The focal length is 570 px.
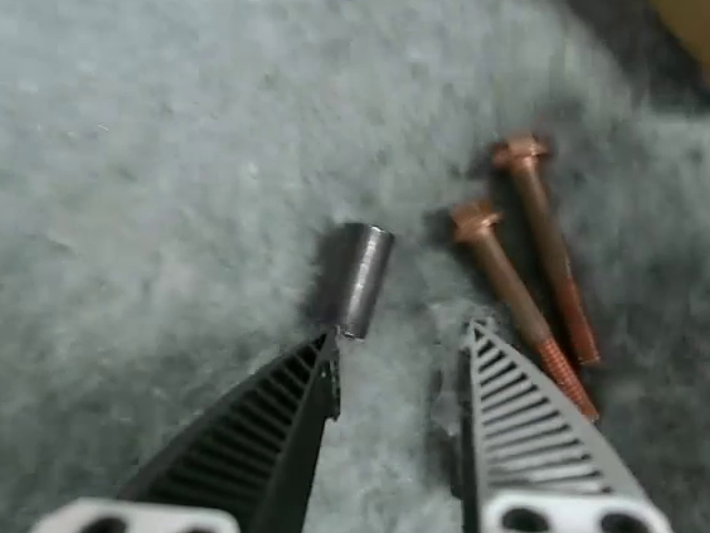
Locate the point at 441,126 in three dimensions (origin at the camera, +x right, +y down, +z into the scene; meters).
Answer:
(0.031, -0.051, 0.205)

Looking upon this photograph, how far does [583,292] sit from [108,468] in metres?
0.167

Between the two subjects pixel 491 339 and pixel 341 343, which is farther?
pixel 341 343

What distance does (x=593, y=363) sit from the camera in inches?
7.02

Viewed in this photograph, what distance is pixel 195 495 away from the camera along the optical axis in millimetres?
85

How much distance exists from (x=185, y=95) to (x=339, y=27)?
0.215ft

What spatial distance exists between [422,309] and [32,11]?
0.210m

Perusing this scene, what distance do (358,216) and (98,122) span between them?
0.112 metres

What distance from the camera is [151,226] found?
0.210 metres

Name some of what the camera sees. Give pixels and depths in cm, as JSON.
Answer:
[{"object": "loose sleeve", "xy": [358, 277], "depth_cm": 18.4}, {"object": "bolt", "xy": [511, 286], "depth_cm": 18.2}]

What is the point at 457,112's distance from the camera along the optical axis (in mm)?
206

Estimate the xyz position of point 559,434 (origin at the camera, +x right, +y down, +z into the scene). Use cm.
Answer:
(3.2, 2.7, 9.0)

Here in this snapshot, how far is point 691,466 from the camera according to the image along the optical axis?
16.8cm

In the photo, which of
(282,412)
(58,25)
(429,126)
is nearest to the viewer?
(282,412)

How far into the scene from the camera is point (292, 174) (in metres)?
0.208

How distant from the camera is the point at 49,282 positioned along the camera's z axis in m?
0.210

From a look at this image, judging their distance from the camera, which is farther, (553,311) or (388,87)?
(388,87)

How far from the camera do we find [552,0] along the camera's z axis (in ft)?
0.698
